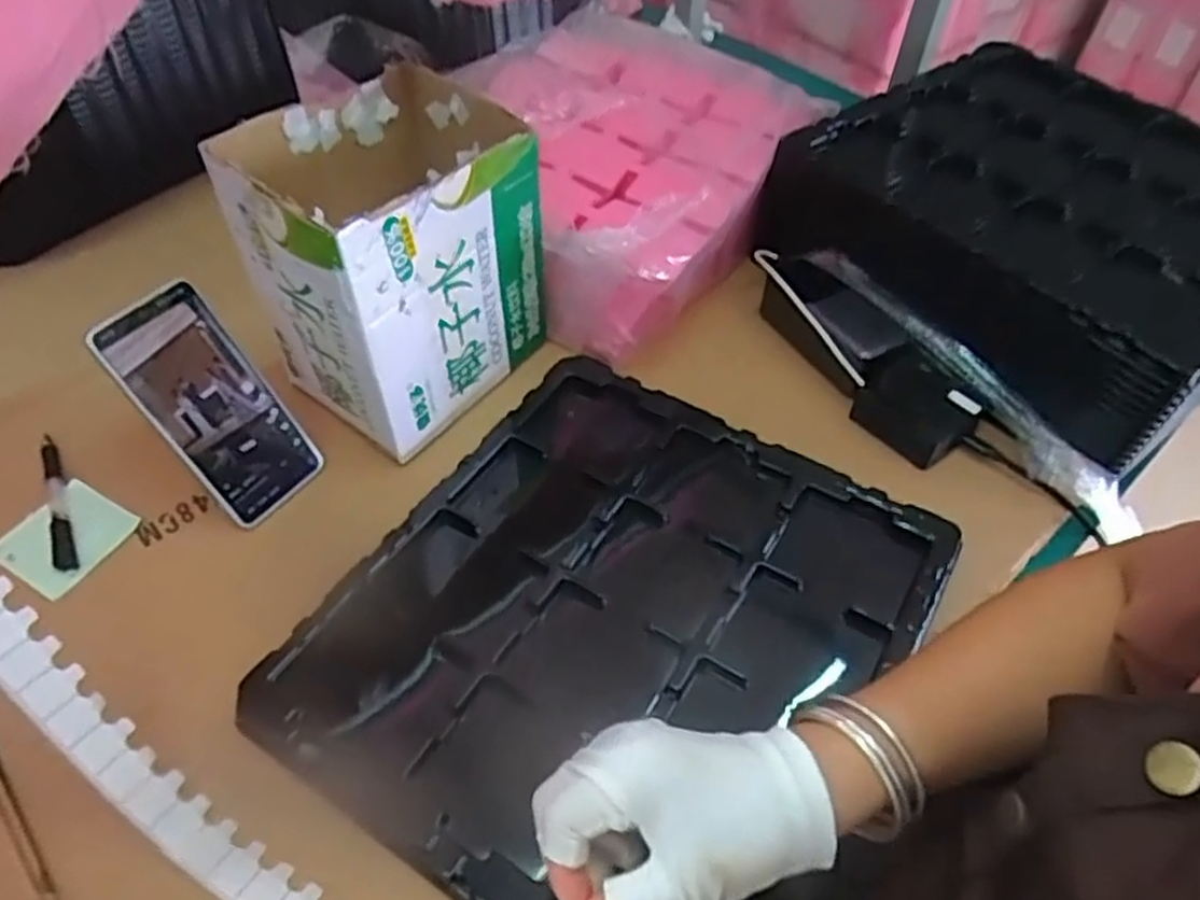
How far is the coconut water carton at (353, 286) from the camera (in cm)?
61.9
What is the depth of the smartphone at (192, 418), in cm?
56.7
